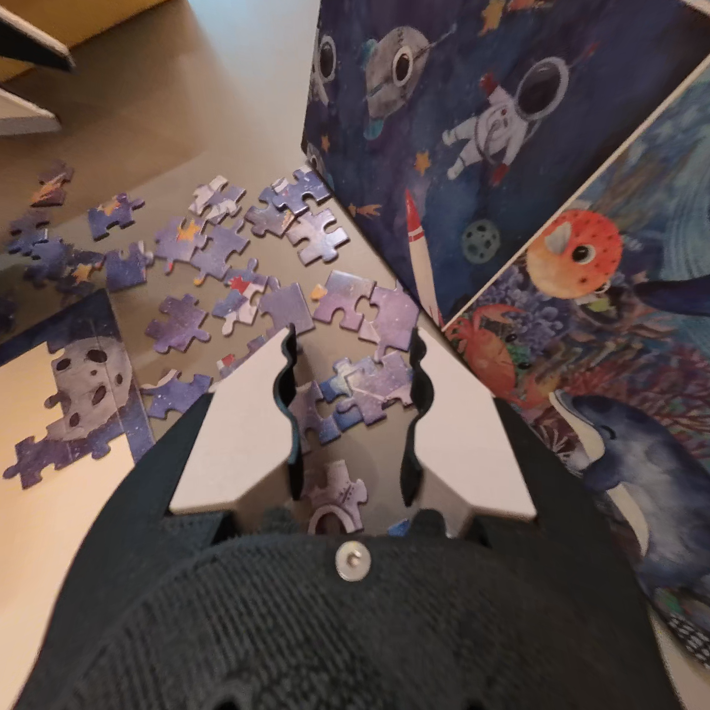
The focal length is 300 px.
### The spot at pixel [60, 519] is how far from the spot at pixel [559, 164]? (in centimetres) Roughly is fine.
30 cm

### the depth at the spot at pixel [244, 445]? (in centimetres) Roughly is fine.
7 cm

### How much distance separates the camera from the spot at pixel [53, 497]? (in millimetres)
177 mm

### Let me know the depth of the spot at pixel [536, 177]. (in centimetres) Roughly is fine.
11 cm

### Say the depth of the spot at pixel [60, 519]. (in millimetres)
173 mm

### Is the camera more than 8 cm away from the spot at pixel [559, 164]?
yep

